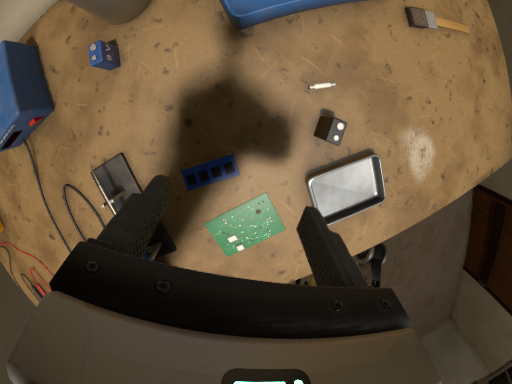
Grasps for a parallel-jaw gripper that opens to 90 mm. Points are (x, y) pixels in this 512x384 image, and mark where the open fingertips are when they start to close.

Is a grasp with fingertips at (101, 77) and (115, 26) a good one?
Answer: No

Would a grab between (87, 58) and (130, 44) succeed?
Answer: Yes

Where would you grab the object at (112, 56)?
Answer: [[88, 62], [128, 49]]

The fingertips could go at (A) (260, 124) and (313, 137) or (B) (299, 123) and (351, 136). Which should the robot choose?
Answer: B

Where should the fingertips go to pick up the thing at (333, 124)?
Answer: [[304, 119], [348, 139]]

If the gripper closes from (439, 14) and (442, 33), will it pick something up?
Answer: Yes

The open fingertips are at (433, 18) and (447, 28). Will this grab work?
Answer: No

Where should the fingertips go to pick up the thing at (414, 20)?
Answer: [[437, 12], [443, 34]]

